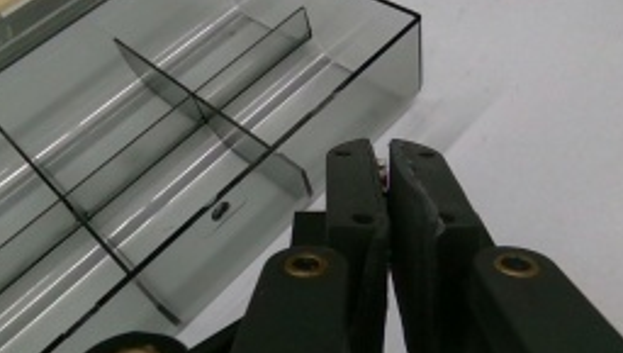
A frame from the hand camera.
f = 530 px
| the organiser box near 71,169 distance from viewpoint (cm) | 22 |
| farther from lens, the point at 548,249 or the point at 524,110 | point at 524,110 |
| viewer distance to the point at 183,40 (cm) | 25 |
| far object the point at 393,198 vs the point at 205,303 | point at 205,303 |
